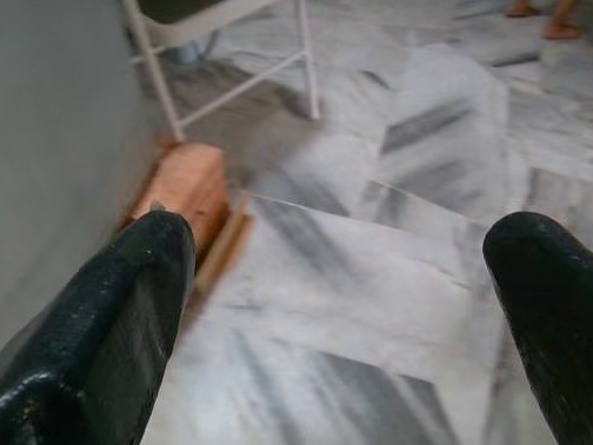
The camera is separated from pixel 135,311 by 71 mm.
Of pixel 388,187 and pixel 492,409, the one with the larger depth is pixel 388,187.
The range from the camera to pixel 314,350 is 863 mm.
